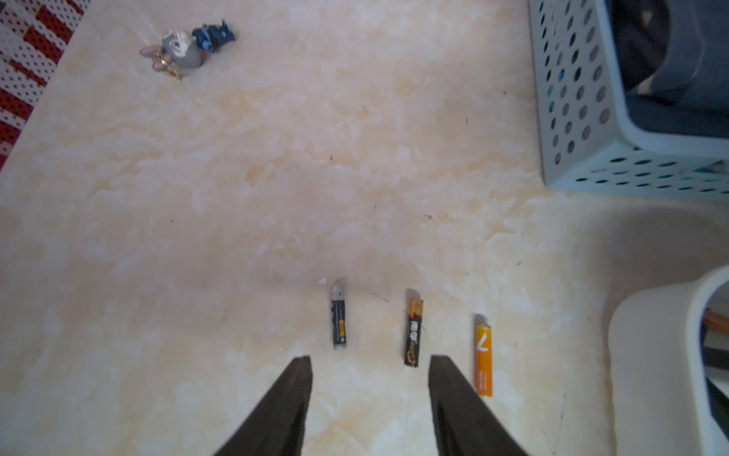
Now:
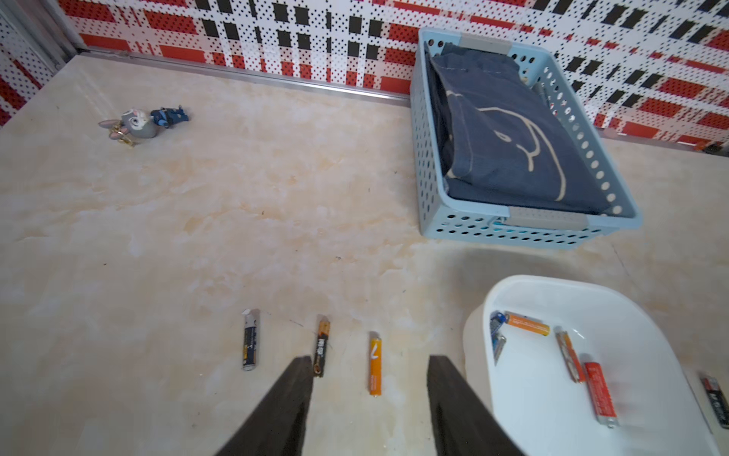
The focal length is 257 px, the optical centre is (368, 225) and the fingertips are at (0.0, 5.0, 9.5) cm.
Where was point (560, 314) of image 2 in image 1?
out of view
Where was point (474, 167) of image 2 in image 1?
[703, 69]
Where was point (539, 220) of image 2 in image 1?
out of view
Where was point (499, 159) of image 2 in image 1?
out of view
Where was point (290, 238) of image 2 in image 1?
[366, 190]
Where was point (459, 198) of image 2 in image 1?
[653, 130]
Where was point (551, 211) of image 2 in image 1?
out of view
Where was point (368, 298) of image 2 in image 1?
[470, 270]
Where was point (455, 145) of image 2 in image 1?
[672, 28]
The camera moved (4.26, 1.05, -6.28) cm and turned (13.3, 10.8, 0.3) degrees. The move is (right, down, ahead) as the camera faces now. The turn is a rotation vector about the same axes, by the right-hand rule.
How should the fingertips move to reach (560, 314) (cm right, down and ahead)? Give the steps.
Same point in image 1: out of view, so can't triangulate
Estimated depth ≈ 26.7 cm
Right of the camera ≈ 20.0 cm
Down from the camera ≈ 8.7 cm
From the fingertips = (right, down, depth) - fingertips = (20.0, 8.7, 26.7) - (0.0, 5.0, 9.5) = (20.0, 3.7, 17.2) cm
If I closed now, would that point be between the fingertips? no
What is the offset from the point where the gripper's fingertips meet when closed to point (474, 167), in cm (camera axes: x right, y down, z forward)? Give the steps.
Same point in image 1: (703, 69)
Lens distortion: small
Corrected for the turn = (703, 69) rotated by (-13.3, -10.8, -0.3) degrees = (575, 160)
Disparity in x = 575 - 474 = 101 px
Pixels from centre = 575 - 368 = 207 px
Depth = (focal length * move right - pixels from centre * move ahead) / disparity = (257 * 4.26 - 207 * (-6.28)) / 101 = (1094.82 - (-1299.96)) / 101 = 2394.78 / 101 = 23.7 cm
Right of the camera ≈ 9.8 cm
Down from the camera ≈ -5.0 cm
From the fingertips = (right, down, depth) - fingertips = (9.8, -5.0, 23.7) - (0.0, 5.0, 9.5) = (9.8, -10.0, 14.2) cm
If I closed now, would that point be between the fingertips? no
